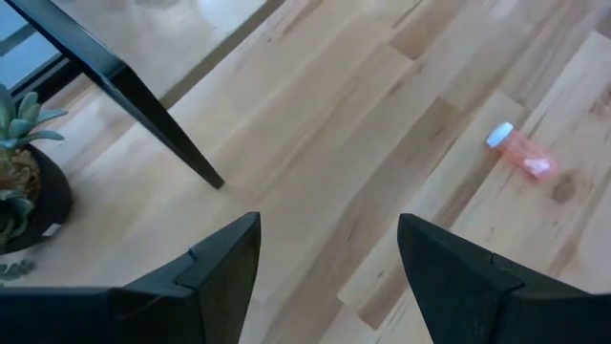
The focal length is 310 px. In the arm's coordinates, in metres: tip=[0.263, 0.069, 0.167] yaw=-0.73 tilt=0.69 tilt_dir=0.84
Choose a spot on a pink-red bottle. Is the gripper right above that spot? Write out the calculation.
Pink-red bottle: pixel (506, 139)
Going straight down, the gripper lands at: (320, 262)
Error right in the image ≈ 0.187 m
Error up in the image ≈ 0.115 m
Image right, in the arm's axes = (cos(yaw), sin(yaw)) = (cos(-0.73), sin(-0.73)) = (0.745, -0.667)
Image up, in the arm's axes = (-sin(yaw), cos(yaw)) = (0.667, 0.745)
Move = error right * image right + error up * image up = 0.187 * (0.745, -0.667) + 0.115 * (0.667, 0.745) = (0.216, -0.039) m
New position = tip + move = (0.263, 0.069) + (0.216, -0.039) = (0.479, 0.030) m
Distance to move = sqrt(0.216^2 + (-0.039)^2) = 0.219 m
Lined up (within 0.02 m)? 0.219 >= 0.02, so no
